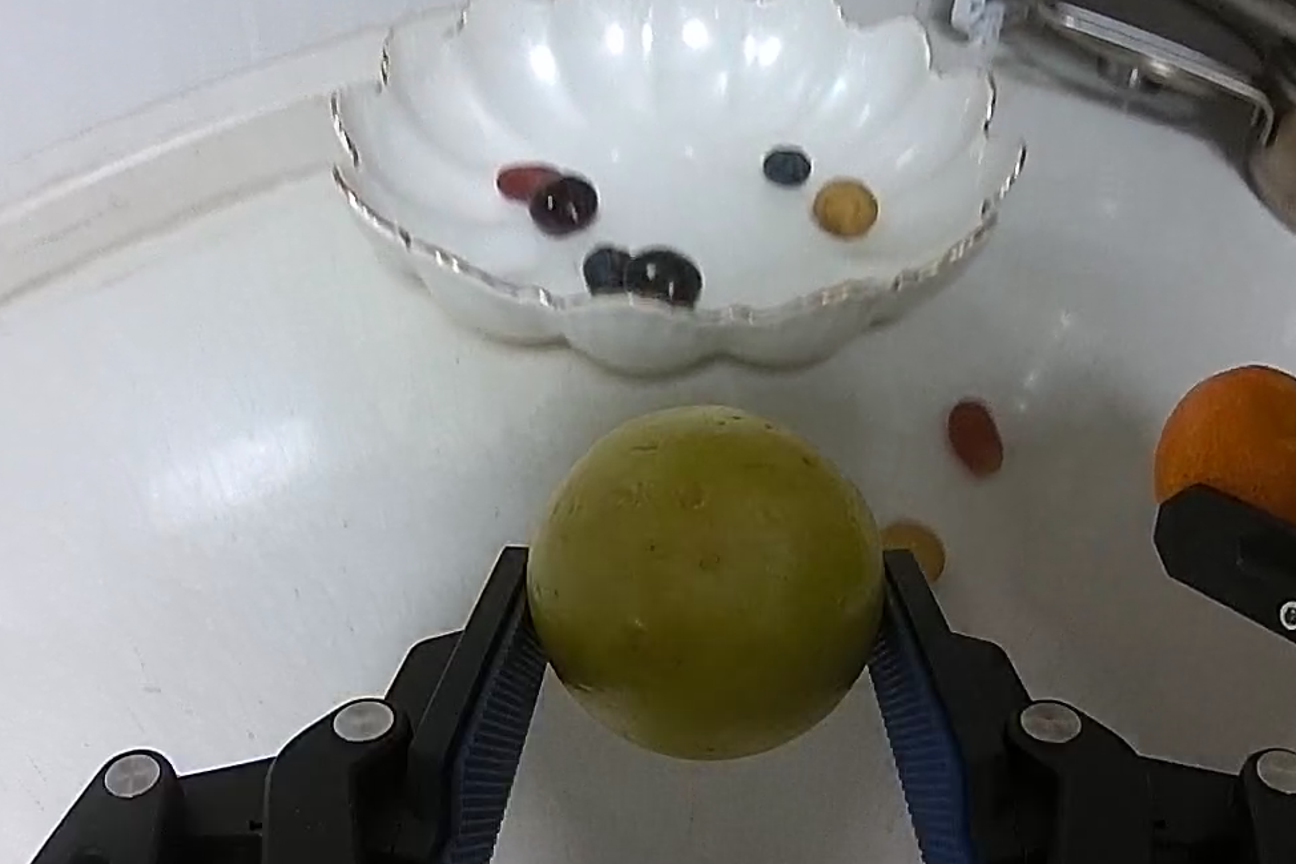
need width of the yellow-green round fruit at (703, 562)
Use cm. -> ~4.4 centimeters
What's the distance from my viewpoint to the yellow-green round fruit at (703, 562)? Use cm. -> ~8.9 centimeters
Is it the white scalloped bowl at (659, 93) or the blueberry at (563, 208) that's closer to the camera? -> the blueberry
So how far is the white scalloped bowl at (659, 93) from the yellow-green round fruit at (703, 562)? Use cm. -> ~37.8 centimeters
